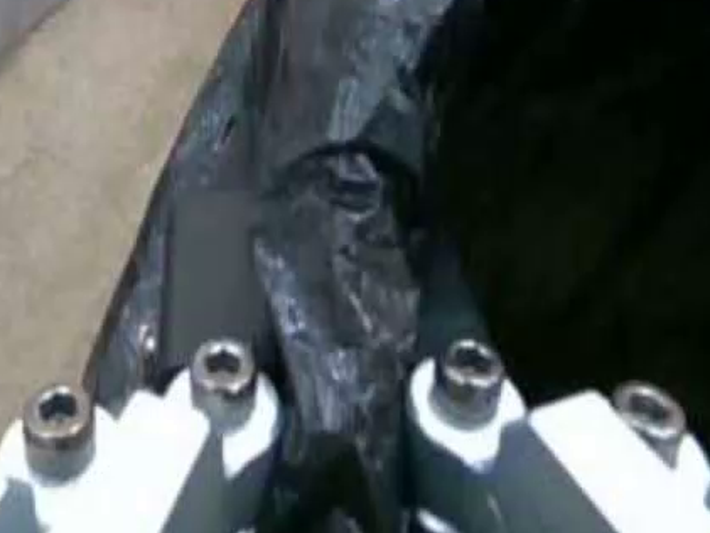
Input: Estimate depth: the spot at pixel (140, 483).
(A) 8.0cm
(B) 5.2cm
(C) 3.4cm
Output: (A)
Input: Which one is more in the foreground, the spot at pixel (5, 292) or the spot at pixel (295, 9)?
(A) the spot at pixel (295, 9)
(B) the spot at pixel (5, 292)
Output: (A)
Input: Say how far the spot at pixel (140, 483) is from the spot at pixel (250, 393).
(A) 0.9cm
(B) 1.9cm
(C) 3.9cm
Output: (B)
